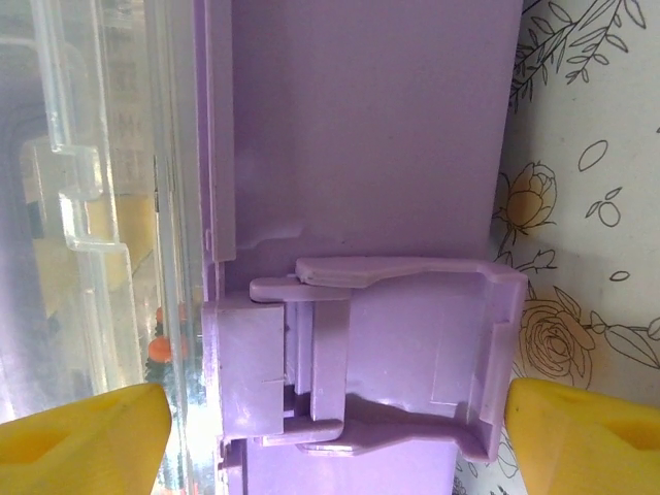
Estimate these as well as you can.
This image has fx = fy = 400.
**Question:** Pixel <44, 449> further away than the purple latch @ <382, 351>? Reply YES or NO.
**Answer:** NO.

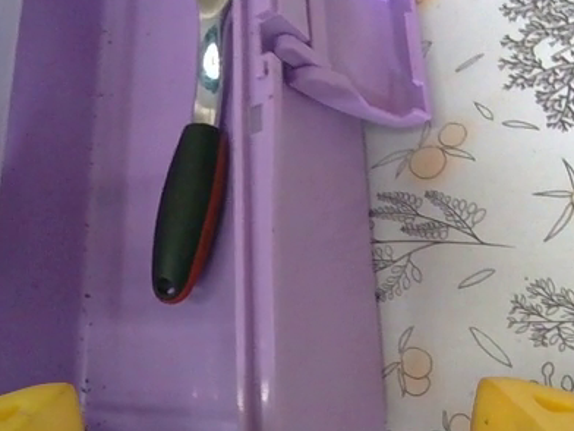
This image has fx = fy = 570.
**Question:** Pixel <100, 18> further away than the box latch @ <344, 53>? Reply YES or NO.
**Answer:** YES.

